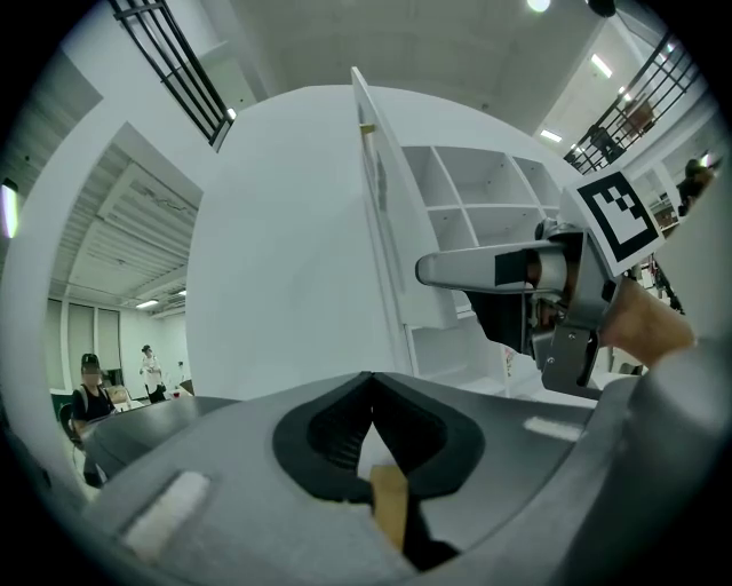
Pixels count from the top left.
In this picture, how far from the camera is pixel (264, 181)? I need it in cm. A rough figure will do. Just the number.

84

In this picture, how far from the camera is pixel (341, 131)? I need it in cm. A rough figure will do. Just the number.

89

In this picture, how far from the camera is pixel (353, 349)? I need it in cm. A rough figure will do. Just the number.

66

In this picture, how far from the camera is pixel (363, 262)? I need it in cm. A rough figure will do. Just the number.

72

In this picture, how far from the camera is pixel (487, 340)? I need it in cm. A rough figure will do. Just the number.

47

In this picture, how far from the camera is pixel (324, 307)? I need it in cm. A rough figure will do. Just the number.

69

